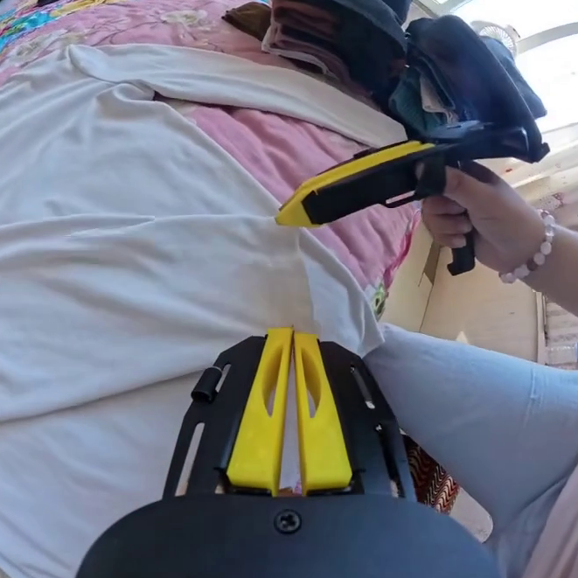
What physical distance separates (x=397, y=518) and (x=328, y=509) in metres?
0.017

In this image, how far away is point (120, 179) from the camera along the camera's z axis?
0.111 m

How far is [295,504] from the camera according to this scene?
0.042 meters

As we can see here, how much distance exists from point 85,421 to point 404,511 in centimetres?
12.2

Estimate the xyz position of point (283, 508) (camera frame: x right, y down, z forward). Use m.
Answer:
(-0.002, 0.049, 0.041)

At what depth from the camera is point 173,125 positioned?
0.423ft

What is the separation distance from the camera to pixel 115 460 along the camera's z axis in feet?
0.241

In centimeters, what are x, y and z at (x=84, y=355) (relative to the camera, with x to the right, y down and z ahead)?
(-8.9, 2.5, 8.3)

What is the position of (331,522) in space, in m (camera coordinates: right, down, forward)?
(0.009, 0.050, 0.038)

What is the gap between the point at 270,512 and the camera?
0.040 metres

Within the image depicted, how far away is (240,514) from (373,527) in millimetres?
31

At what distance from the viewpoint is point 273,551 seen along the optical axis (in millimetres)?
32

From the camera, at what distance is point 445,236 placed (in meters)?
0.176

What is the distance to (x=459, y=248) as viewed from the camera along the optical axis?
17.9 cm

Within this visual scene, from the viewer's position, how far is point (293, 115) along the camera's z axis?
189 millimetres
